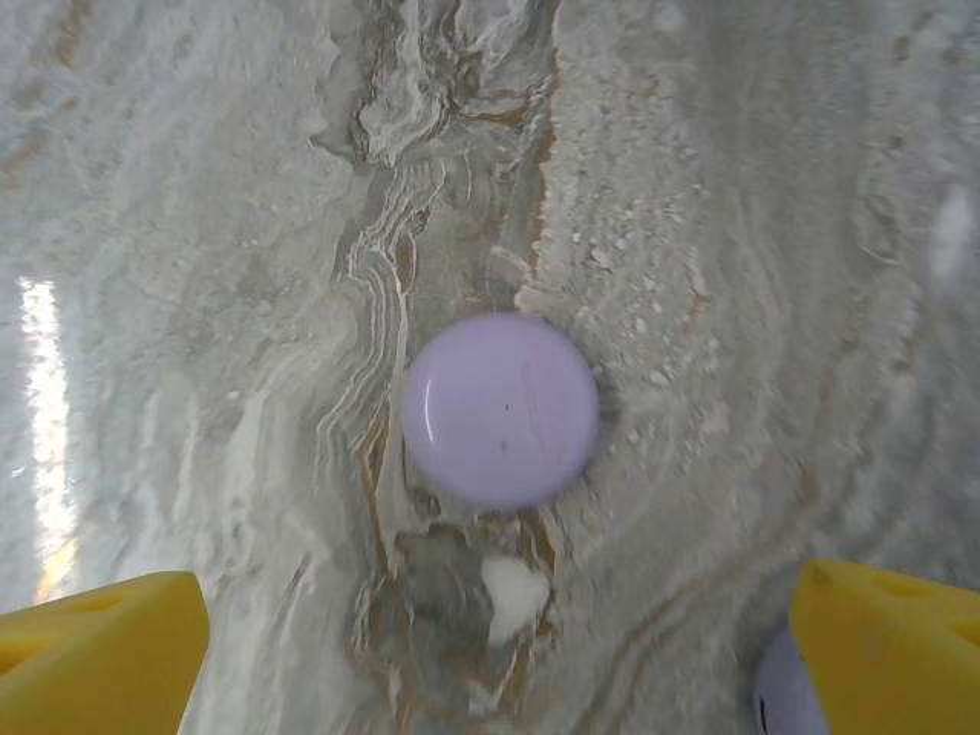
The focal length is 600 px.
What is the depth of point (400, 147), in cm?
16.8
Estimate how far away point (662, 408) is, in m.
0.170
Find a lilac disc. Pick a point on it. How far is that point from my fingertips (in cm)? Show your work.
Where the fingertips would meet: at (499, 594), depth ~ 9.4 cm
Lilac disc: at (501, 398), depth ~ 14.3 cm
Ahead = object depth - fingertip depth = 14.3 - 9.4 = 4.9 cm
Right of the fingertips ~ 0.1 cm
Down from the fingertips ~ -2.8 cm
Distance = sqrt(ahead**2 + right**2 + down**2) = sqrt(4.9**2 + 0.1**2 + (-2.8)**2) = 5.6 cm
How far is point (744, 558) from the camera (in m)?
0.168
